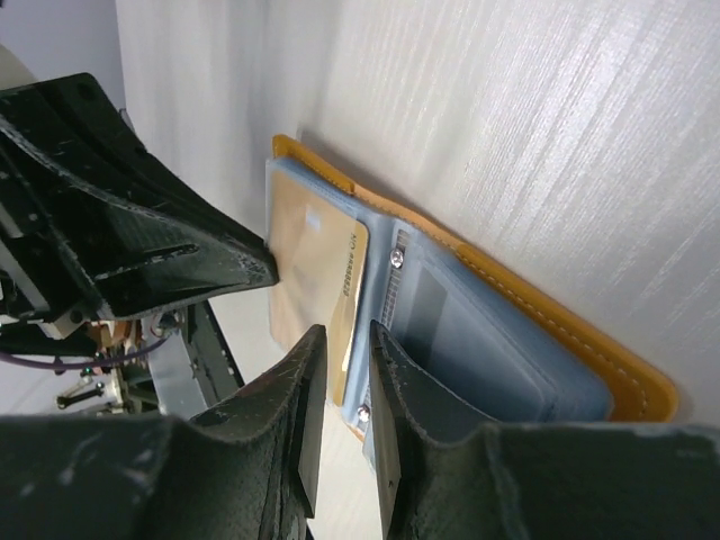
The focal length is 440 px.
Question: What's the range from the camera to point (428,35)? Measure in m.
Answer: 0.114 m.

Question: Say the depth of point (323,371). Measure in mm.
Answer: 140 mm.

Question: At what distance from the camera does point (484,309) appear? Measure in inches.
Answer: 4.0 in.

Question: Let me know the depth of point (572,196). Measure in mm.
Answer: 89 mm.

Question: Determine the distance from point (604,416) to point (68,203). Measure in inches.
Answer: 7.9 in.

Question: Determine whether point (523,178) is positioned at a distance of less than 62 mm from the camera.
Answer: No.

